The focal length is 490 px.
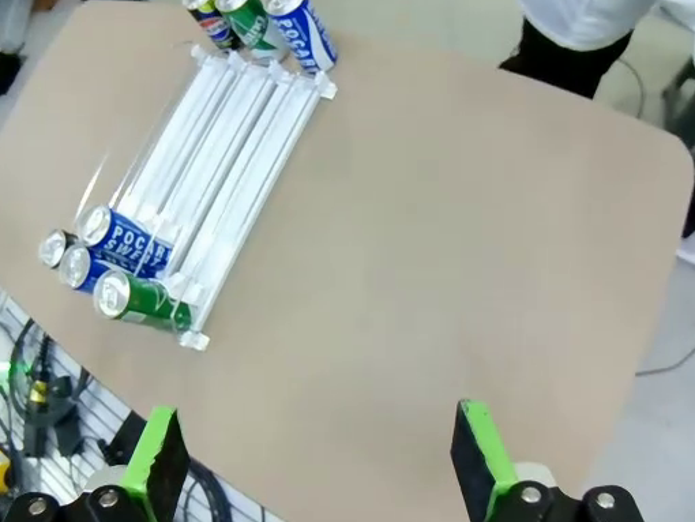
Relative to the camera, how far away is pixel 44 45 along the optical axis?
2.255m

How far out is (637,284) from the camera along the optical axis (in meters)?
0.469

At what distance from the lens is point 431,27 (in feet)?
5.351

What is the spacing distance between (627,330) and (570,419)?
11.0cm

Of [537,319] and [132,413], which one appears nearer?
[537,319]

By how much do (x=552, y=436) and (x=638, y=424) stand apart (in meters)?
1.001

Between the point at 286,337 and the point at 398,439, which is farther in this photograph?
the point at 286,337

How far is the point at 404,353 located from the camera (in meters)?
0.524

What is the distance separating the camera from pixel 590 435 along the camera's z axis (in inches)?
17.64

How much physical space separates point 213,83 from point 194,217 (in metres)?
0.211

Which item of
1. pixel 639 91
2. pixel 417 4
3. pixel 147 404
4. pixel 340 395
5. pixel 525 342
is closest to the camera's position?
pixel 525 342

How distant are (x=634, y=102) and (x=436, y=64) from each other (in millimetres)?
1169

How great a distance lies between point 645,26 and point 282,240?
1637mm

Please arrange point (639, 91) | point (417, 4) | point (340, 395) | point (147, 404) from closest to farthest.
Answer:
1. point (340, 395)
2. point (147, 404)
3. point (639, 91)
4. point (417, 4)

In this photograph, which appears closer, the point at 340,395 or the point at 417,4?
the point at 340,395

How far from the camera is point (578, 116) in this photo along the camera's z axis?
20.76 inches

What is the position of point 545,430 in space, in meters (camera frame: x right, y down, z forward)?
(0.205, 0.173, 0.463)

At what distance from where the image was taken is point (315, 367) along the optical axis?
547 mm

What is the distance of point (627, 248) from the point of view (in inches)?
18.91

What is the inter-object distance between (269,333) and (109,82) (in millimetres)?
558

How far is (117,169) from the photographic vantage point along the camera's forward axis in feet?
2.332

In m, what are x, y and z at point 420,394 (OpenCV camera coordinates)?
(0.077, 0.141, 0.509)

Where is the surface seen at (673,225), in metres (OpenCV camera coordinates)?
(0.364, -0.039, 0.470)
